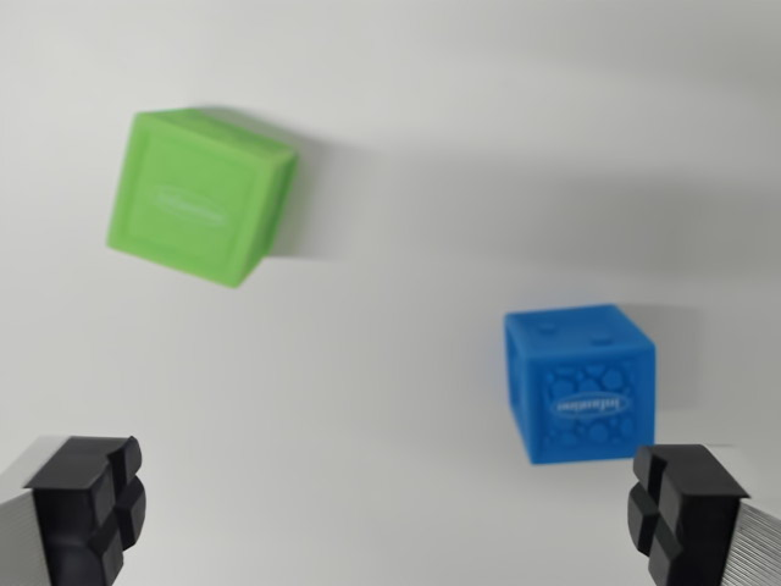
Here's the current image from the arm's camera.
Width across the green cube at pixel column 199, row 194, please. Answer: 6.5cm
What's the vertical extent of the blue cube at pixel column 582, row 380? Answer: 5.3cm
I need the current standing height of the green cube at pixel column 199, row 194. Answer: 5.2cm
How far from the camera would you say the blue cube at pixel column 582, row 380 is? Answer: 26.4cm
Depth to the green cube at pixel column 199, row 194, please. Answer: 24.3cm
